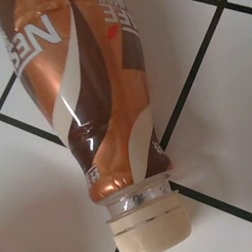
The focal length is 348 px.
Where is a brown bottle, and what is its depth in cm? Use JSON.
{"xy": [65, 46], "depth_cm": 13.2}
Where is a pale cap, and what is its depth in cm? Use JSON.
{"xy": [148, 234], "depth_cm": 13.3}
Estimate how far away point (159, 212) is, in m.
0.135
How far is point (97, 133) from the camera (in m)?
0.136
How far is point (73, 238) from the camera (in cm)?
17.0
